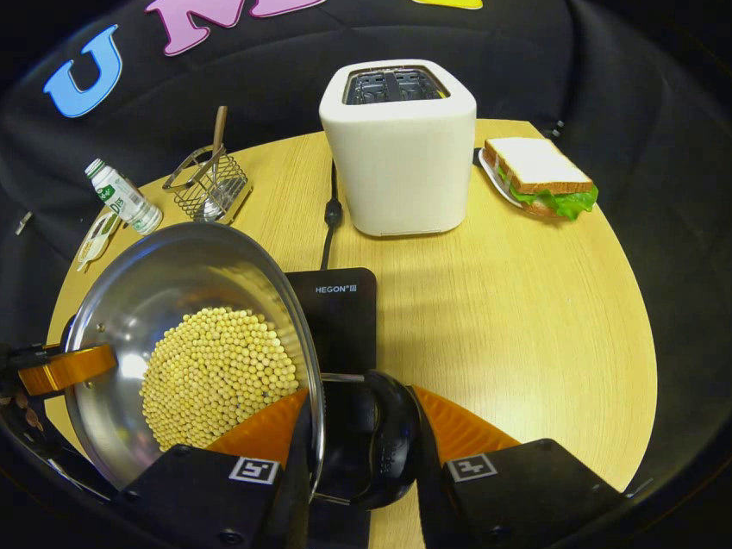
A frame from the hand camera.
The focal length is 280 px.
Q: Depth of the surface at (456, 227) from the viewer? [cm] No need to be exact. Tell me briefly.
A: Roughly 27 cm from the viewpoint.
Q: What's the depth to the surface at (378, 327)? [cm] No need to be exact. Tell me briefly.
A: About 23 cm.
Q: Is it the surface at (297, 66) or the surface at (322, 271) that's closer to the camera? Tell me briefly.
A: Should be the surface at (322, 271).
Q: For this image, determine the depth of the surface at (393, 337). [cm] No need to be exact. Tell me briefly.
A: 22 cm or so.
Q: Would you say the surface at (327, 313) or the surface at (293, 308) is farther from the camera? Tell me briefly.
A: That would be the surface at (327, 313).
